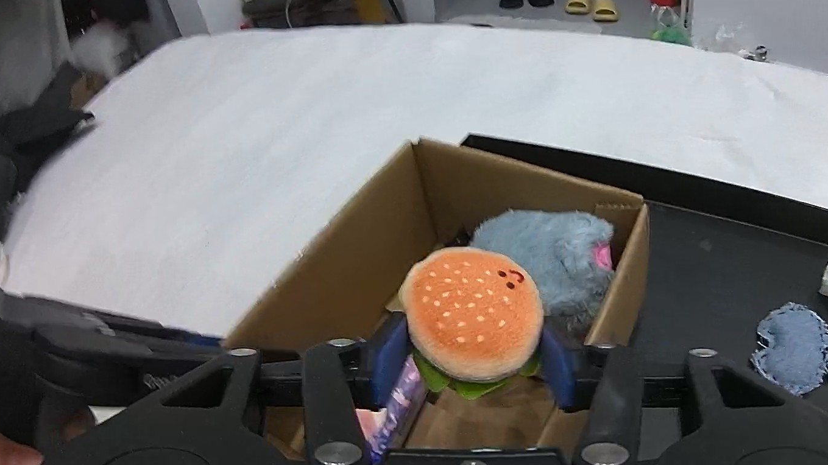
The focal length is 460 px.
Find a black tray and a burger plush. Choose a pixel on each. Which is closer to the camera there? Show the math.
Black tray: pixel (733, 253), depth ≈ 26.7 cm
Burger plush: pixel (472, 305), depth ≈ 12.7 cm
Compare the depths: 12.7 < 26.7
Closer to the camera: burger plush
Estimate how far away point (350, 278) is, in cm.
23.5
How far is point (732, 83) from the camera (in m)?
0.44
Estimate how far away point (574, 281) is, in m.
0.19
